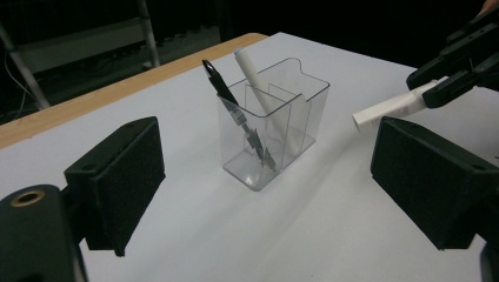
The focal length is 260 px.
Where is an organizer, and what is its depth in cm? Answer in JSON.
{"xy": [283, 108], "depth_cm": 23.5}
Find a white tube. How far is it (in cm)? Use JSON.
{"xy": [406, 103], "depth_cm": 26.5}
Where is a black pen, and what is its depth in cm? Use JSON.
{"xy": [215, 79], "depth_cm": 23.6}
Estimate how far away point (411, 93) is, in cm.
26.8
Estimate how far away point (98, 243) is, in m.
0.07
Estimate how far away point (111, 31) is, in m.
1.56
